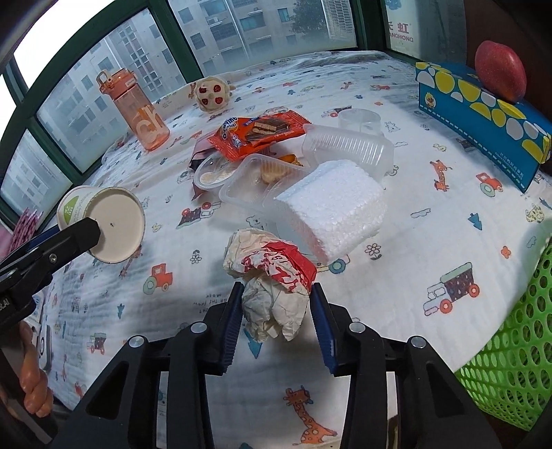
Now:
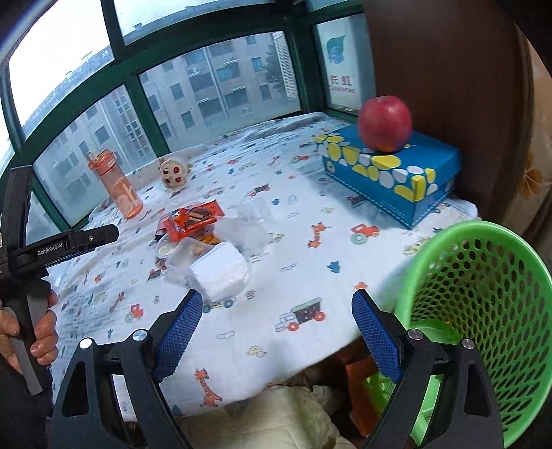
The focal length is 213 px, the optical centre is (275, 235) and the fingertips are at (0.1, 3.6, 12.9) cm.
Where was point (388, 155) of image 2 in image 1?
[510, 104]
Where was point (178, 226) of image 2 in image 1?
[238, 138]
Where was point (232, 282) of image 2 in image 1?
[365, 230]
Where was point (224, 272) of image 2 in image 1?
[356, 210]
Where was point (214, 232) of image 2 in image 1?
[304, 148]
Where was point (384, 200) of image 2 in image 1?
[502, 152]
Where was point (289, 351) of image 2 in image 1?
[444, 346]
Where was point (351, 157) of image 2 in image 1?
[469, 93]
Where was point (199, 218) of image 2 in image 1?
[270, 130]
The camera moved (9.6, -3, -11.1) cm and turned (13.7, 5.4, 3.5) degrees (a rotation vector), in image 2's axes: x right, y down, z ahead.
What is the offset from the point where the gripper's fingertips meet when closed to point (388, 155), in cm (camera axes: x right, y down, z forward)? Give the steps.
Match in image 1: (510, 104)
Lens distortion: too large to triangulate
Depth ~ 25.4 cm
Right of the camera ~ 16.0 cm
Down from the camera ~ -11.2 cm
Offset = (right, down, depth) - fingertips = (16.0, -11.2, 25.4) - (0.1, 3.6, 12.9) = (15.9, -14.8, 12.5) cm
Between the fingers? no
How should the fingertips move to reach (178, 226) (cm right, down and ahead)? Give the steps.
Match in image 1: (238, 138)
Lens distortion: too large to triangulate
Depth ~ 31.8 cm
Right of the camera ~ -15.6 cm
Down from the camera ~ -1.5 cm
Offset = (right, down, depth) - fingertips = (-15.6, -1.5, 31.8) - (0.1, 3.6, 12.9) = (-15.7, -5.1, 18.9) cm
Between the fingers? no
